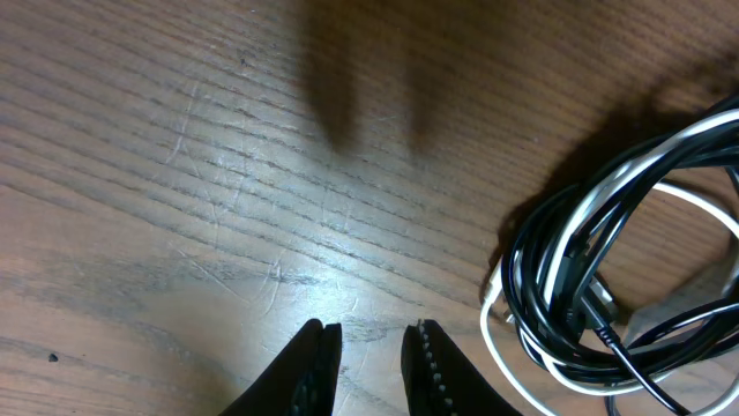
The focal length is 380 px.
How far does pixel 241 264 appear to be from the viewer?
0.476 feet

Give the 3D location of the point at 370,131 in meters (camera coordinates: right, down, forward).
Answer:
(-0.001, -0.026, 0.127)

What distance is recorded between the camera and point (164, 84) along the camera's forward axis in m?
0.116

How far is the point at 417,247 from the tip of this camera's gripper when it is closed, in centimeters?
5.8

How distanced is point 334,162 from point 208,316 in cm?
8.5

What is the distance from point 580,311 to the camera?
0.483ft

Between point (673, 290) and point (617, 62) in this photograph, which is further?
point (673, 290)

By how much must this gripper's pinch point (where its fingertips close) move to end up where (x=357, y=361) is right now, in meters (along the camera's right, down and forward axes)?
(-0.006, 0.036, 0.075)

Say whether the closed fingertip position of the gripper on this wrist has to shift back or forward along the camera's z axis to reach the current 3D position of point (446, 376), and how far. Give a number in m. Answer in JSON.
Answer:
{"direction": "back", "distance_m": 0.029}

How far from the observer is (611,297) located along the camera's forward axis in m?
0.164

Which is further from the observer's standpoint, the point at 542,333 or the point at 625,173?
the point at 542,333

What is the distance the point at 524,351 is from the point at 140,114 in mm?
184

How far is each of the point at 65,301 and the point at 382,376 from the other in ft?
0.447

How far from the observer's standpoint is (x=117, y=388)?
168mm

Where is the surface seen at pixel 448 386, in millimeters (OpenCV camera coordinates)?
(13, 30, 63)

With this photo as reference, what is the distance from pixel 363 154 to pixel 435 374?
8.0 centimetres

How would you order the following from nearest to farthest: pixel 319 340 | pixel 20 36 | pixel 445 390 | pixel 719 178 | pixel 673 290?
1. pixel 445 390
2. pixel 319 340
3. pixel 20 36
4. pixel 719 178
5. pixel 673 290

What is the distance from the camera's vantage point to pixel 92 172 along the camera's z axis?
12.6cm

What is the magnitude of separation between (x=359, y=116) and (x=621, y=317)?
0.150 metres

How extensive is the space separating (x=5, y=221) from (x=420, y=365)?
0.500 ft

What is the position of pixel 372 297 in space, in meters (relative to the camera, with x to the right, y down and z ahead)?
(0.000, 0.037, 0.156)

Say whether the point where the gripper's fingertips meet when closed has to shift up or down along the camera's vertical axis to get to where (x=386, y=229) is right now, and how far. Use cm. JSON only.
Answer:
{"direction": "up", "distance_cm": 2.6}

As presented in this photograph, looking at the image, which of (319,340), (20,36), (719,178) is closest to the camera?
(319,340)

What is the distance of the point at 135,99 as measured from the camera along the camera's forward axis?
0.118 m

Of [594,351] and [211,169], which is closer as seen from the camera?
[211,169]

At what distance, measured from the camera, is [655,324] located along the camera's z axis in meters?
0.174

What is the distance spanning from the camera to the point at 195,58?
0.373ft
